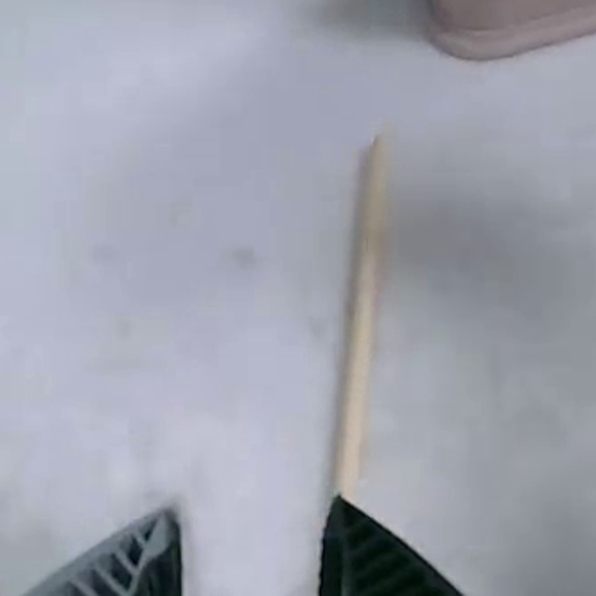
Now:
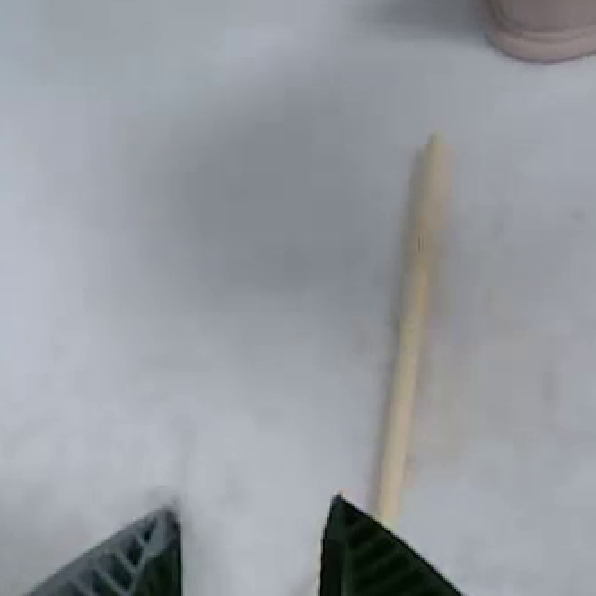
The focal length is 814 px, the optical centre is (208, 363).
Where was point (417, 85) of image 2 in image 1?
[363, 85]
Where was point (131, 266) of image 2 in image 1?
[92, 271]
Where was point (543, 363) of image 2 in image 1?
[489, 352]
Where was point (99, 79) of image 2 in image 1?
[55, 87]
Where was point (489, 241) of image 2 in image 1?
[435, 235]
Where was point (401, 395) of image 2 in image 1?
[355, 388]
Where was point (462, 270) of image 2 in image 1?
[410, 264]
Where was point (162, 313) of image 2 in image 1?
[123, 315]
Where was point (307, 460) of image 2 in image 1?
[268, 454]
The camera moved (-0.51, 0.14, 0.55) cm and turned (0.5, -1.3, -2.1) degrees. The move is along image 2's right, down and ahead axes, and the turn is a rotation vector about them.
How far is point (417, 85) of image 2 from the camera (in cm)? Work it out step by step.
In image 1: (363, 85)
Lens distortion: small
Without the rotation = (363, 85) rotated by (-0.5, 1.3, 2.1) degrees = (392, 98)
Disparity in x = 392 - 417 = -25 px
Pixels from centre = 392 - 208 = 184 px
Depth = (focal length * move right - pixels from centre * move ahead) / disparity = (814 * (-0.51) - 184 * 0.55) / (-25) = (-415.14 - 101.2) / (-25) = -516.34 / (-25) = 20.7 cm
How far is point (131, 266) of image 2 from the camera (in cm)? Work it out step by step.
In image 1: (92, 271)
Lens distortion: small
Without the rotation = (92, 271) rotated by (-0.5, 1.3, 2.1) degrees = (114, 275)
Disparity in x = 114 - 131 = -17 px
Pixels from centre = 114 - 208 = -94 px
Depth = (focal length * move right - pixels from centre * move ahead) / disparity = (814 * (-0.51) - (-94) * 0.55) / (-17) = (-415.14 - (-51.7)) / (-17) = -363.44 / (-17) = 21.4 cm
